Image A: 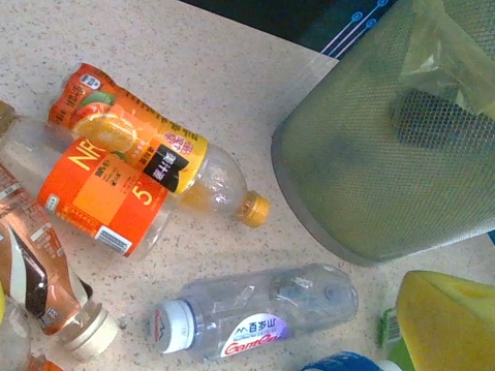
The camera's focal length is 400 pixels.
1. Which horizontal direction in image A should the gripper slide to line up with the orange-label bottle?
Left.
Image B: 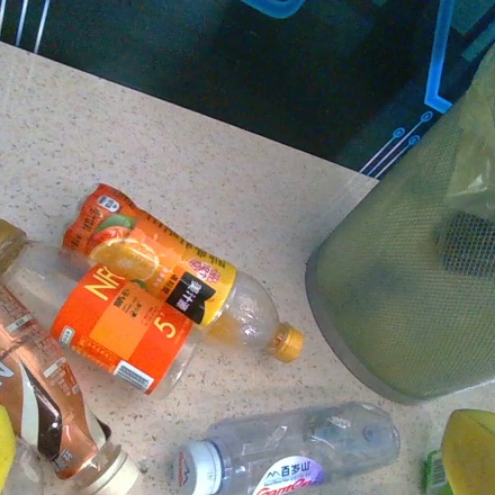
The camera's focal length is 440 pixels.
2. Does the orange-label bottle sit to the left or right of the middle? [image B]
Left.
